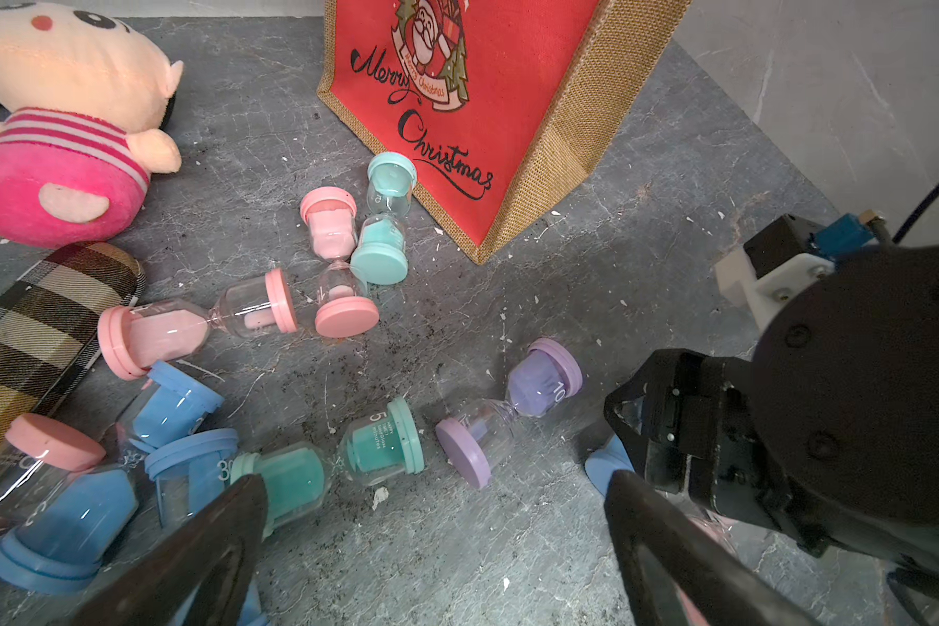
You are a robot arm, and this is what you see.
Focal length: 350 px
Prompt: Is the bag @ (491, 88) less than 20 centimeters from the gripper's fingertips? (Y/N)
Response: N

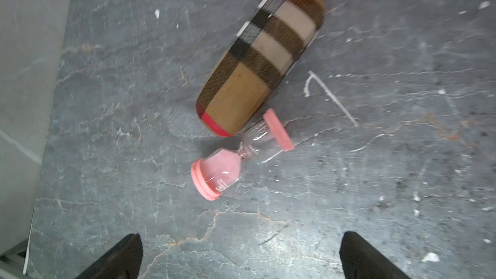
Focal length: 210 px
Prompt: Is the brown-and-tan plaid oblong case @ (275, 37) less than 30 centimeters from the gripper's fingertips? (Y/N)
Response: Y

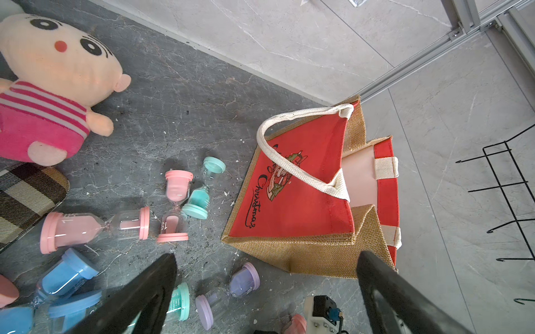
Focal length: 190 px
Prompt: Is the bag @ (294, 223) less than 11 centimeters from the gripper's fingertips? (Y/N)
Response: N

